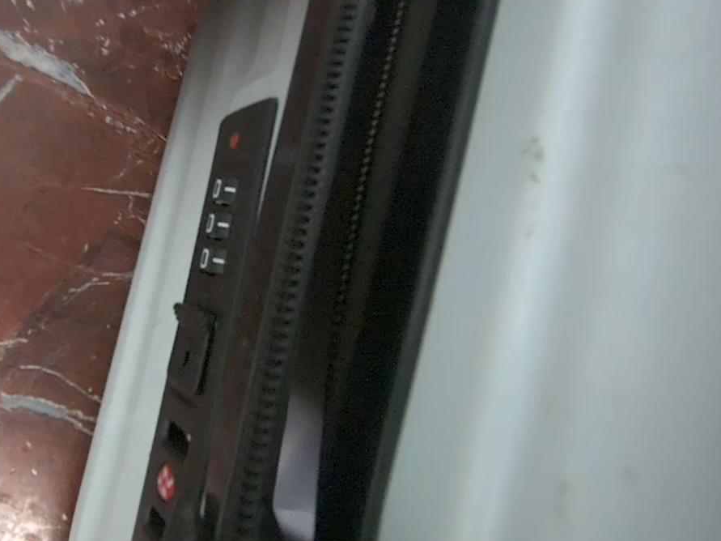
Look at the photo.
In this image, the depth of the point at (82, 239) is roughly 6.6 inches.
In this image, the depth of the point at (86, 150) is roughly 6.6 inches.
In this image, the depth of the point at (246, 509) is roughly 3.1 inches.
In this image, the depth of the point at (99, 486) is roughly 6.0 inches.
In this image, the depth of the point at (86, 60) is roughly 6.5 inches.
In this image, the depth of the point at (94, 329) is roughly 6.8 inches.
